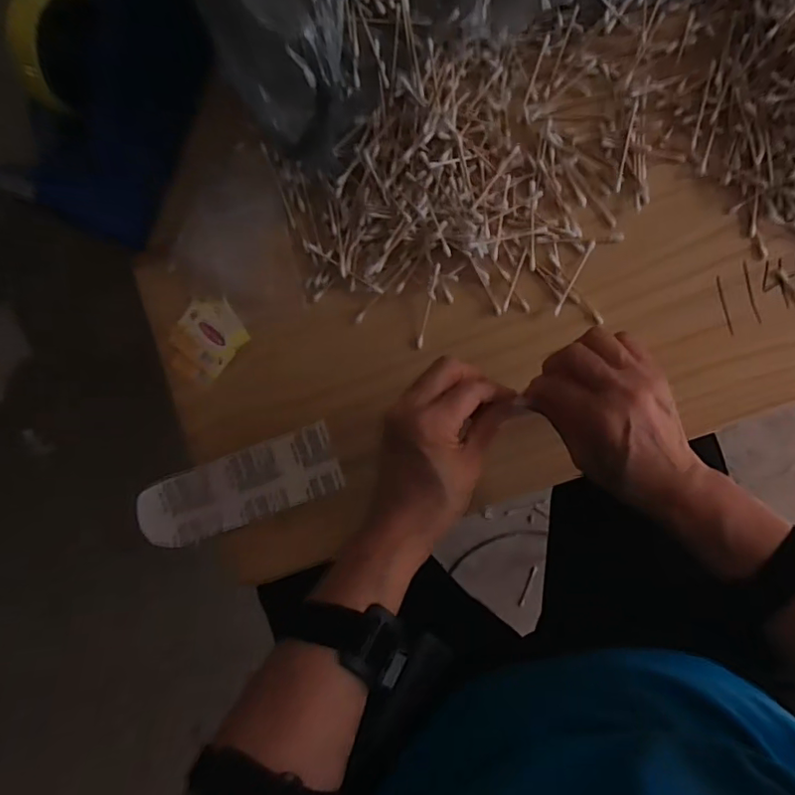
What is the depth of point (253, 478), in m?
0.477
